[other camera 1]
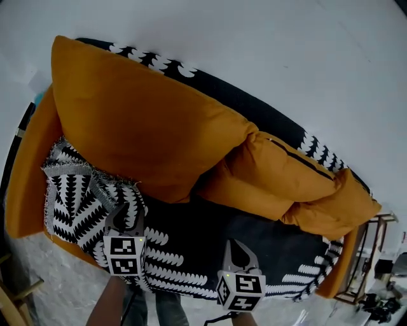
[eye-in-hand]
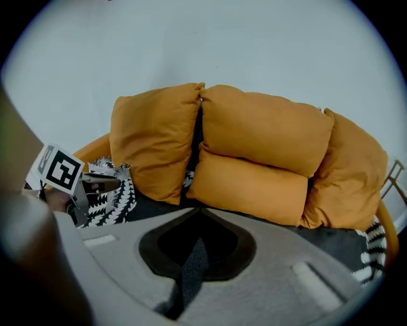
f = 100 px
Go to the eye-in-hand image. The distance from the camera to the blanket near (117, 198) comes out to 27.3 cm.
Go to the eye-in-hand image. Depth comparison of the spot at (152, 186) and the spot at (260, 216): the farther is the spot at (152, 186).
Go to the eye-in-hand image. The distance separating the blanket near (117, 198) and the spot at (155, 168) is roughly 20.4 cm.
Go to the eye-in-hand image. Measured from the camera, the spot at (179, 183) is 29.4 cm away.
